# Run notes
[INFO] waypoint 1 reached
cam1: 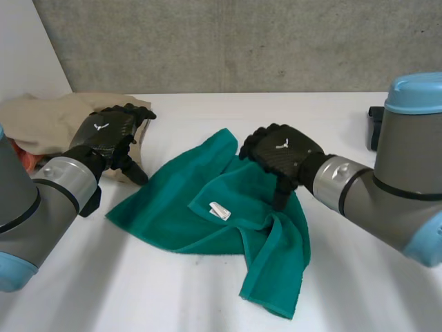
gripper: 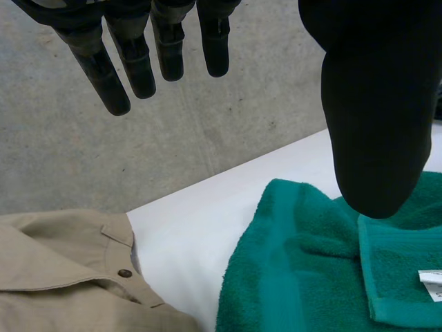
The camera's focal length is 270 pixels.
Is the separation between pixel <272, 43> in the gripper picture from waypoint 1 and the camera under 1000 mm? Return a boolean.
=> True
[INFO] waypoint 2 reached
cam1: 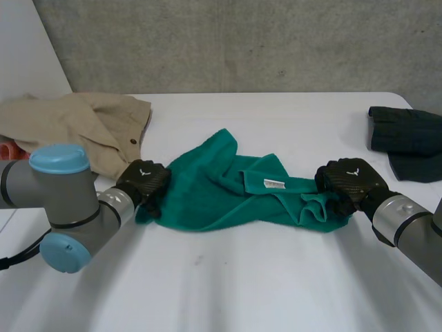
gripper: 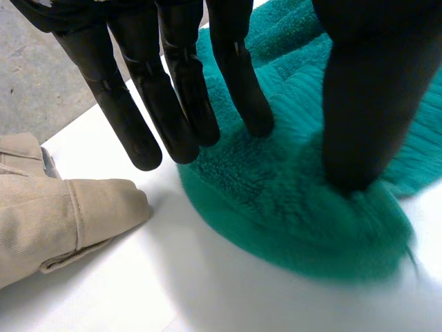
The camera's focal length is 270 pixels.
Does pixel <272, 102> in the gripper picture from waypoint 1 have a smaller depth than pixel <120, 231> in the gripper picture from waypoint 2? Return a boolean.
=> False
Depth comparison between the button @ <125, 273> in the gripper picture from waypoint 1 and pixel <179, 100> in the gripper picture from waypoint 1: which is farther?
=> Pixel <179, 100> in the gripper picture from waypoint 1.
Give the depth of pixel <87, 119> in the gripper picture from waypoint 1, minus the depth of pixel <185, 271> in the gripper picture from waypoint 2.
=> 477 mm.
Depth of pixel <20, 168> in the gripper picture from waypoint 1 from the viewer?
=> 573 mm.
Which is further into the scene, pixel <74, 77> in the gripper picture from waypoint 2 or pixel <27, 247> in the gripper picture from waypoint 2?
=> Pixel <74, 77> in the gripper picture from waypoint 2.
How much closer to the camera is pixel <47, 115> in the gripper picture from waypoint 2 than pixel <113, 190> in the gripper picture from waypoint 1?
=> 127 mm.
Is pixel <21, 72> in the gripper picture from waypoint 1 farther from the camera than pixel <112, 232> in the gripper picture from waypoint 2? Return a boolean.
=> True
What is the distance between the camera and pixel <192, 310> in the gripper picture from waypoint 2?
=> 112 mm.
